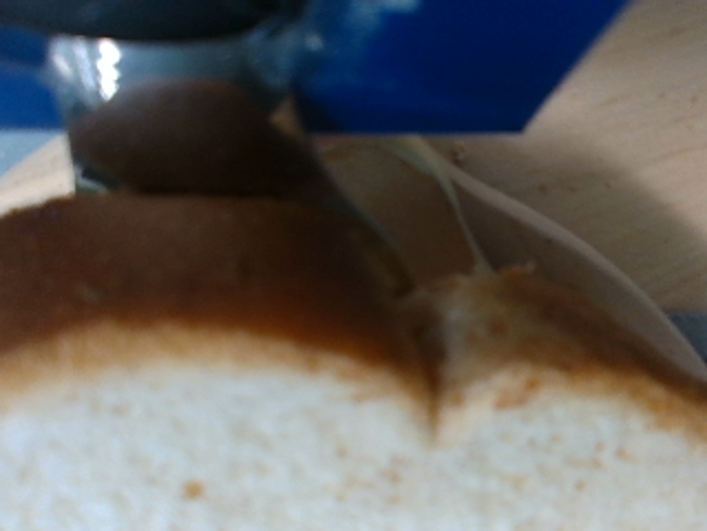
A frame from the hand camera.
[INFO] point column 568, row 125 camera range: 4.3 in
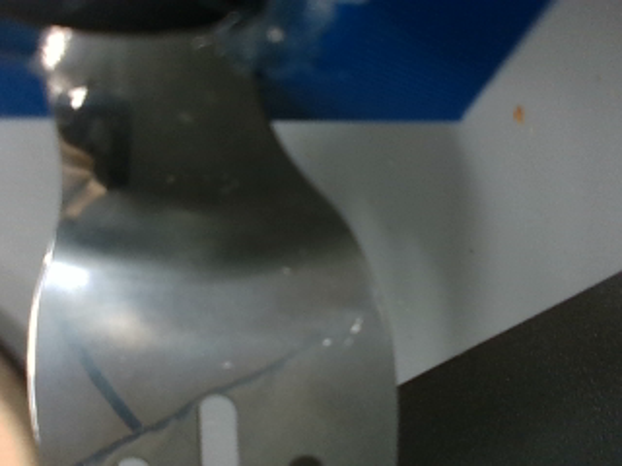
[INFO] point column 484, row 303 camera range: 5.3 in
